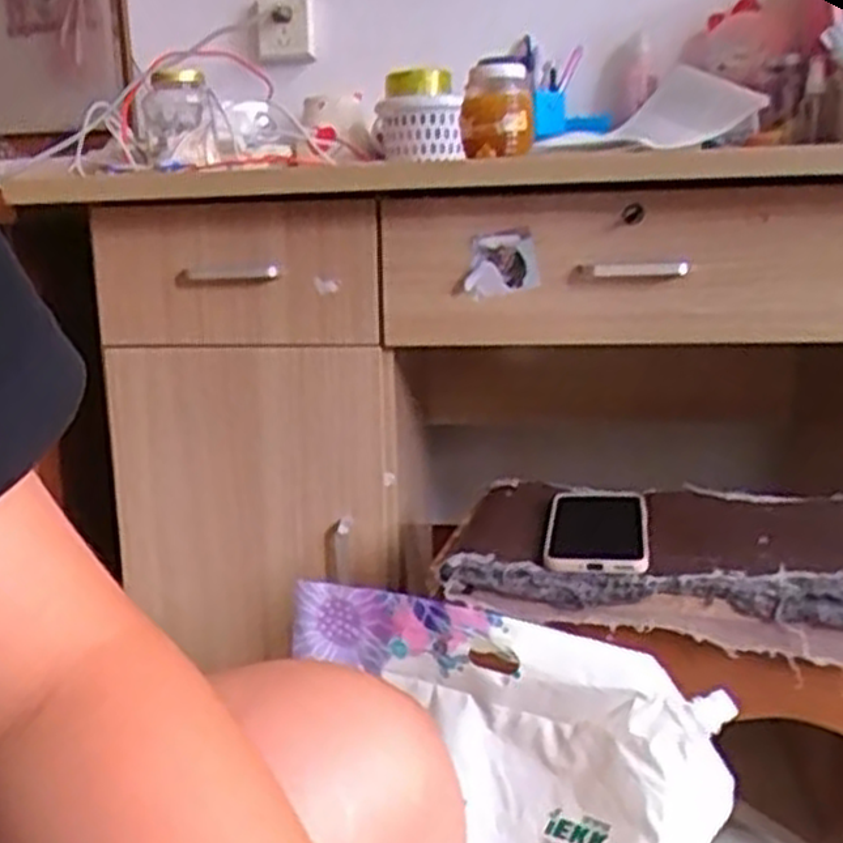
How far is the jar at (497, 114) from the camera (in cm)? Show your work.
Edge pixels: (498, 57), (497, 158)
Real size ≈ 9.8 cm
Apparent size = √((498 - 497)² + (158 - 57)²) = 101 px
Focal length ≈ 970 px
Depth = focal length · real size / apparent size = 970 · 9.8 / 101 = 94.1 cm
